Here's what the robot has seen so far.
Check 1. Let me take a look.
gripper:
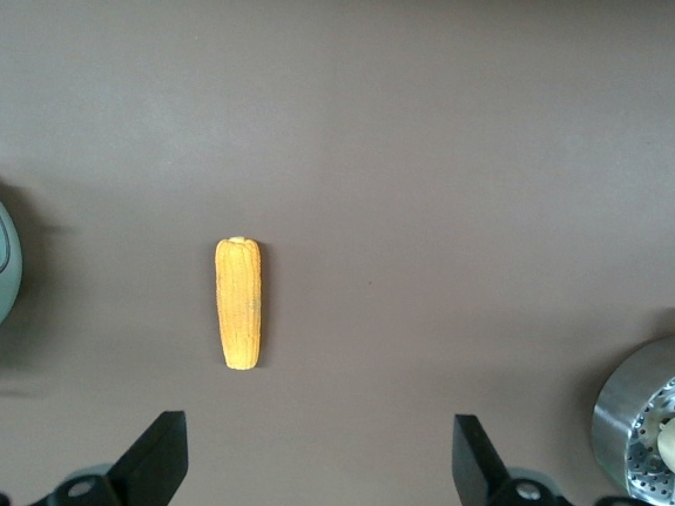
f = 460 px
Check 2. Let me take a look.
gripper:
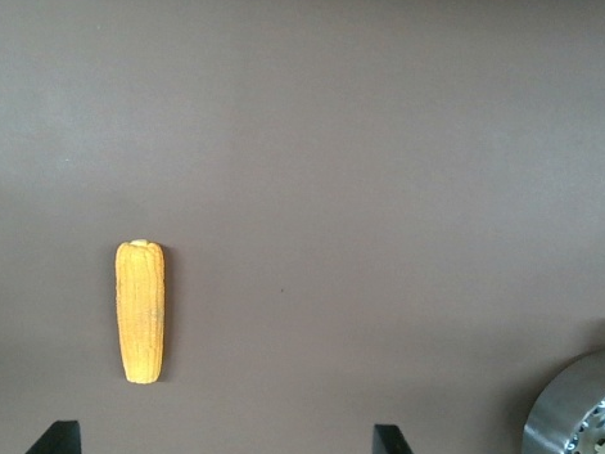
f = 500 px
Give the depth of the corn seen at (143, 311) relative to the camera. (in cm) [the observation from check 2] Approximately 50.9 centimetres
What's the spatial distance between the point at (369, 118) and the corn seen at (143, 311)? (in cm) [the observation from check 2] Approximately 31.8 centimetres
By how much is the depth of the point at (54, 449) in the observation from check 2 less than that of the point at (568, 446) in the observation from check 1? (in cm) 43.1 centimetres
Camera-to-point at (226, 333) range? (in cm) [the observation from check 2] Approximately 55.4 centimetres
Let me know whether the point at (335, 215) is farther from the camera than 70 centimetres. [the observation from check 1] Nope
